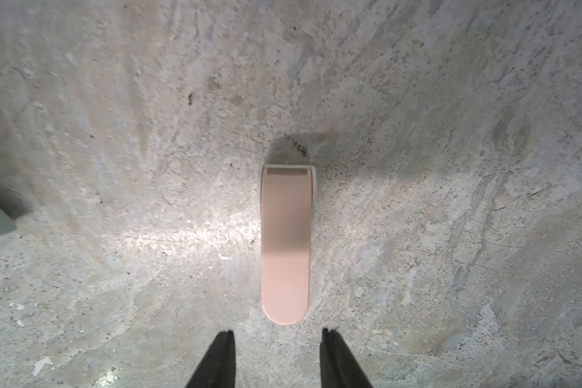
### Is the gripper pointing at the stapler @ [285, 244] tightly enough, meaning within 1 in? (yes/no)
Yes.

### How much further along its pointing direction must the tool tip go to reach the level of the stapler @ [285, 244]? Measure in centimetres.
3.7 cm.

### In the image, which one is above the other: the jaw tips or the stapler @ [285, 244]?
The stapler @ [285, 244].

